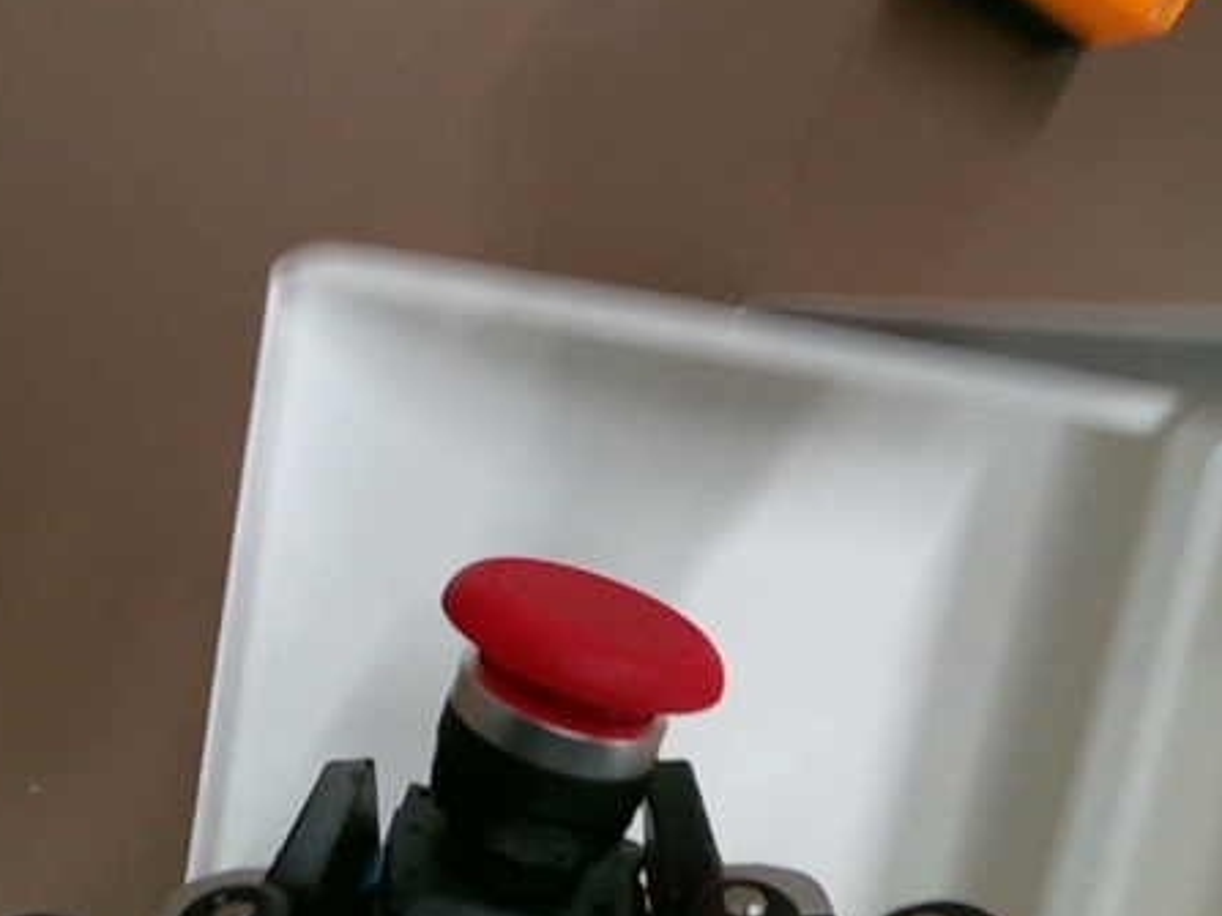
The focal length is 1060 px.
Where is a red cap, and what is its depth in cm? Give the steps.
Pixel: (586, 654)
Edges: (443, 605), (718, 696)
Size in pixels = sqrt((718 - 443)^2 + (696 - 605)^2) = 290 px
True size: about 3.6 cm
Distance from the camera = focal length * true size / size in pixels = 1060 * 3.6 / 290 = 13.2 cm
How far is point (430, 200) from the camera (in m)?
0.353
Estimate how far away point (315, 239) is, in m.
0.347
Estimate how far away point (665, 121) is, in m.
0.367
